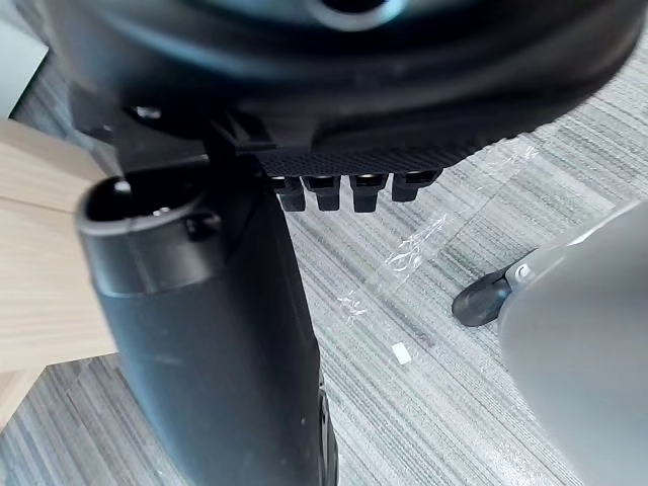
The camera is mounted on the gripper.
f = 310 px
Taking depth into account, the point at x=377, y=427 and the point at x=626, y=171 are 0.625 meters apart.
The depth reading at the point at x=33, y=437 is 0.861 meters.
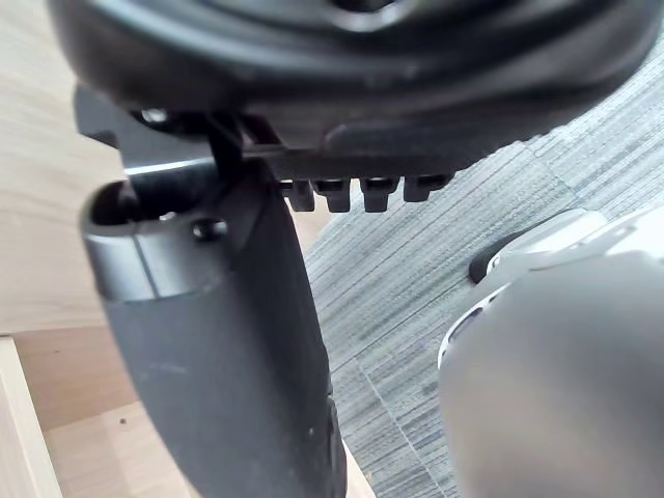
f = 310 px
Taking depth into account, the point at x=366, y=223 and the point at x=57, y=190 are 0.472 meters apart.
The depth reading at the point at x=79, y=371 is 0.429 meters.
